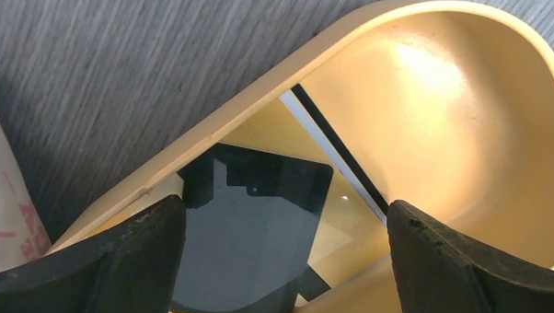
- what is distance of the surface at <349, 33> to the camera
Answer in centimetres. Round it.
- Estimated at 9 cm.
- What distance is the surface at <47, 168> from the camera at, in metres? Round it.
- It's roughly 0.16 m from the lens.
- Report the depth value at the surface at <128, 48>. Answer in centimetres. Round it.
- It's roughly 14 cm from the lens.
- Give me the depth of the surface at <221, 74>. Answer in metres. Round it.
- Estimated at 0.14 m.
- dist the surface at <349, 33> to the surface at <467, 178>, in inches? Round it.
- Just about 3 in.
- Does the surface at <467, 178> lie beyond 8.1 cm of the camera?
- yes
